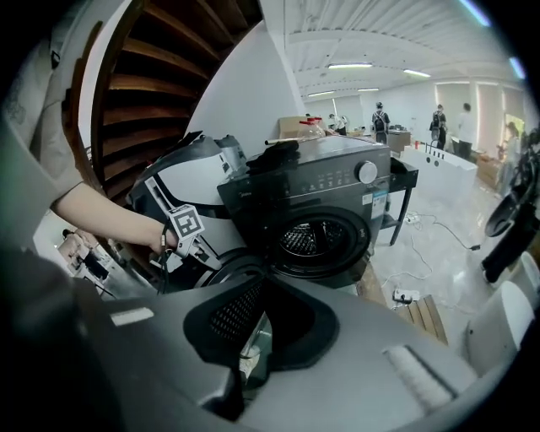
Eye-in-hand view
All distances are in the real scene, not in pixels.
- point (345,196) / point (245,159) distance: 52.7 in.
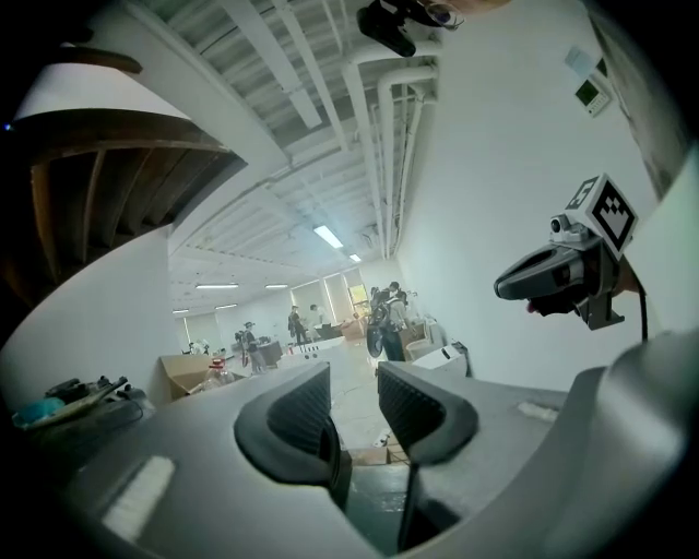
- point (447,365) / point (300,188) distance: 102.6 in.
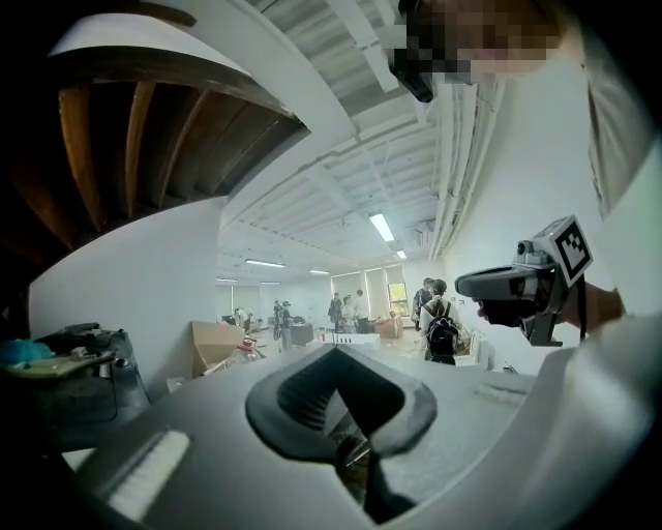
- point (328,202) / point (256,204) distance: 37.8 in.
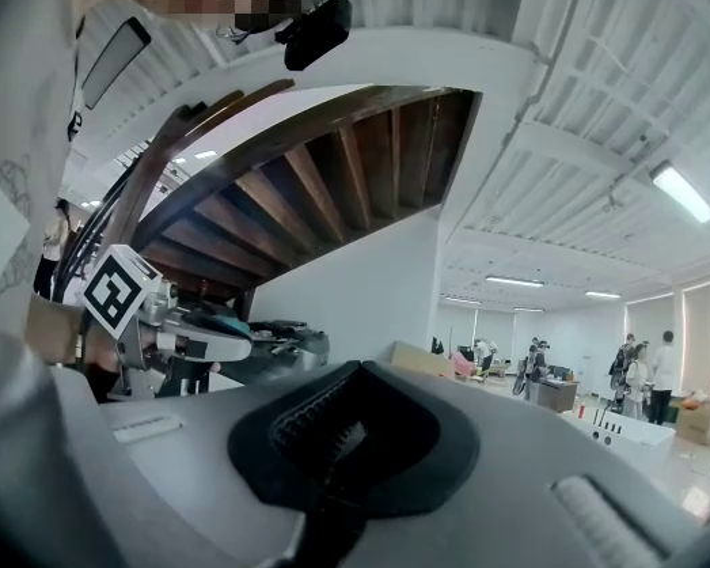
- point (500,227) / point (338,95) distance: 92.6 in.
